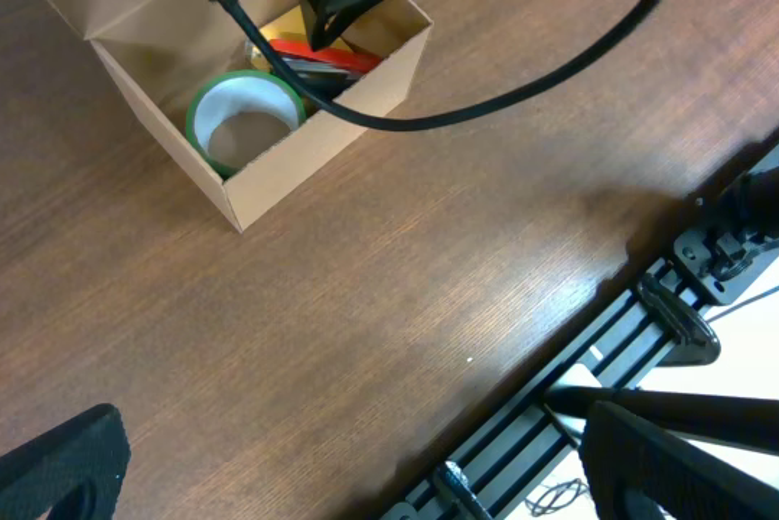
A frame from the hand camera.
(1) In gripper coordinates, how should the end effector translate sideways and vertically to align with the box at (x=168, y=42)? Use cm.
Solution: 14.6 cm left, 6.5 cm up.
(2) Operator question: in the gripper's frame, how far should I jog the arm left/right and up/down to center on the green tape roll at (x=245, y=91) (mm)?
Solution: 91 mm left, 29 mm up.
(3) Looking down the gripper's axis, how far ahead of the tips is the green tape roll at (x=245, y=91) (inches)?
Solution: 12.8 in.
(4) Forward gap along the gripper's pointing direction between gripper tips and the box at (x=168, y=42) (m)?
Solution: 0.319 m.
